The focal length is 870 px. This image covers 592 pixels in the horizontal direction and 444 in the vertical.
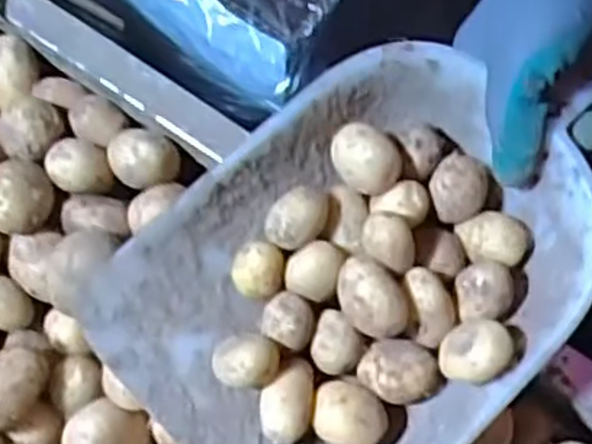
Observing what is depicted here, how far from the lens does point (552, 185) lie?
0.460 metres

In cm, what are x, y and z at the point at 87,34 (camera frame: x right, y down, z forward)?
(-12.8, -11.5, 53.9)

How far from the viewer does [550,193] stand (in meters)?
0.463

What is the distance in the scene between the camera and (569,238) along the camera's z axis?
1.497 feet

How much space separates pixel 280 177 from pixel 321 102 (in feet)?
0.153

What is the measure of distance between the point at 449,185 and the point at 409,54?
7.2 centimetres

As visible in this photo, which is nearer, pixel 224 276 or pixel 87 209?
pixel 224 276

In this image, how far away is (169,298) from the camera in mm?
455

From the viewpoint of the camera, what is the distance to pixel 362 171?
0.454 m

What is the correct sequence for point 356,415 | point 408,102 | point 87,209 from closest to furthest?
point 356,415
point 408,102
point 87,209

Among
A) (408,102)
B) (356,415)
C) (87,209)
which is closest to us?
(356,415)

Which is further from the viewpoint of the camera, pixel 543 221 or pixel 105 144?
pixel 105 144

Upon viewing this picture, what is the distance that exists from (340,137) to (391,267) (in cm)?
7.4

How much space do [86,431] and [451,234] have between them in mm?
229

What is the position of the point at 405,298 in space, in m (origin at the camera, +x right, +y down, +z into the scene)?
(0.055, 0.038, 0.438)

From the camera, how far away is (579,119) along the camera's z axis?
453 millimetres

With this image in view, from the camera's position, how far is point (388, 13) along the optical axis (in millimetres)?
891

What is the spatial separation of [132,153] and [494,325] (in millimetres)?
233

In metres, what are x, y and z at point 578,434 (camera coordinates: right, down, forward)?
(0.166, 0.125, 0.510)

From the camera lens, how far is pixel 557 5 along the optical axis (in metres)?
0.417

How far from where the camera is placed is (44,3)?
0.550 m

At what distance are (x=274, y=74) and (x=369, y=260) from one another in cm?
17.7
